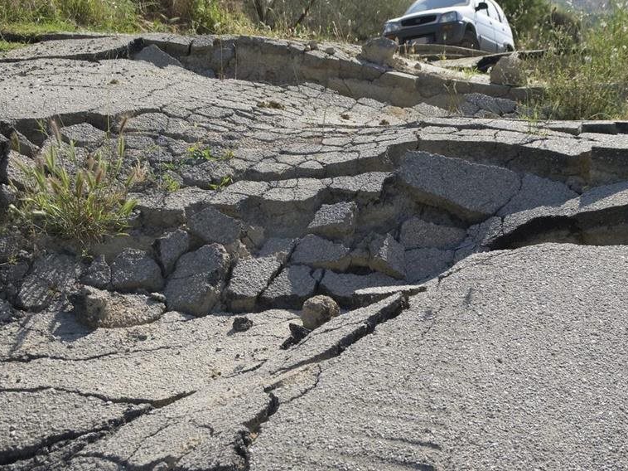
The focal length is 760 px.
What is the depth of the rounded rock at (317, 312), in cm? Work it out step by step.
Edges: (301, 322), (336, 301)
Real size ≈ 17.1 cm
Apparent size = sqrt((336 - 301)^2 + (322 - 301)^2) = 41 px
Distance from the camera = focal length * real size / apparent size = 760 * 17.1 / 41 = 317.0 cm
